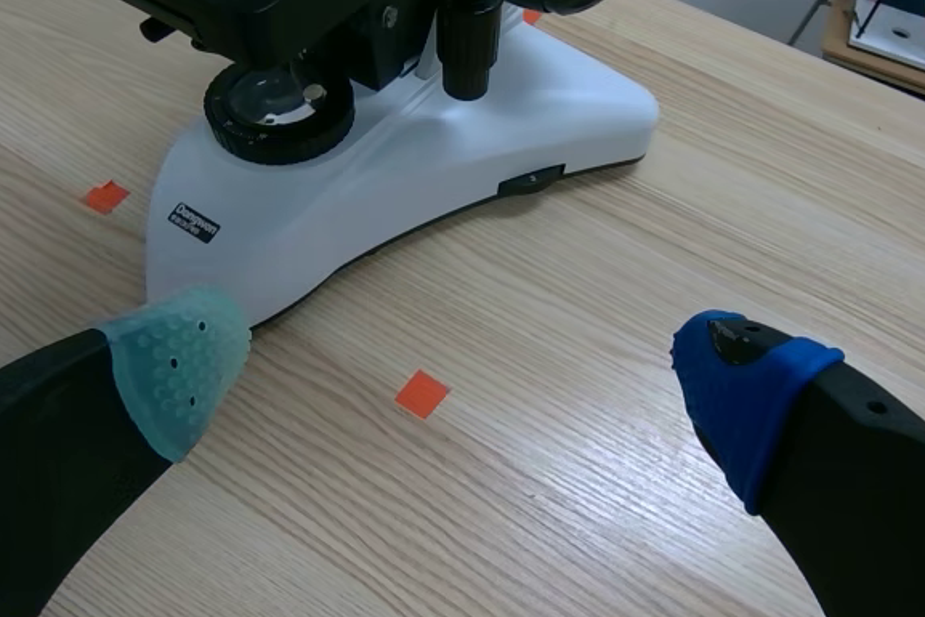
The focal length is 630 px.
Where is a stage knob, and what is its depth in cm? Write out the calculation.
Position in the image: (468, 32)
Edges: (436, 15), (499, 20)
Span in the image = √((499 - 436)² + (20 - 15)²) = 63 px
True span ≈ 2.6 cm
Depth = focal length × true span / span in the image = 630 × 2.6 / 63 = 26.0 cm
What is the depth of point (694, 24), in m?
0.481
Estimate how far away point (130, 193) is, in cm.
34.8
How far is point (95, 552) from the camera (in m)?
0.253
